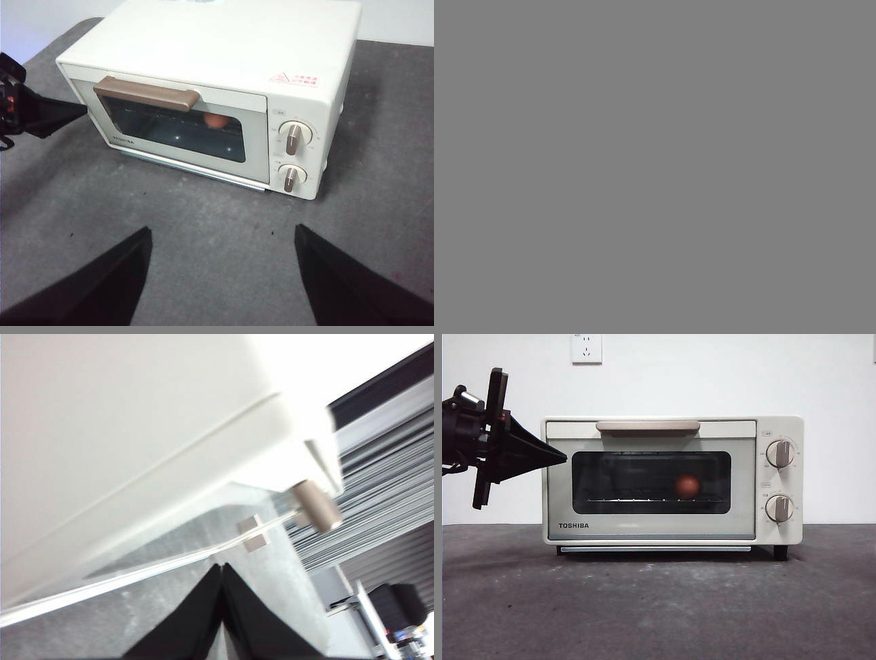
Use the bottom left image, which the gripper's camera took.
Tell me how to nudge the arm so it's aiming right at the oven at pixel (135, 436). 0.026 metres to the left; 0.056 metres up.
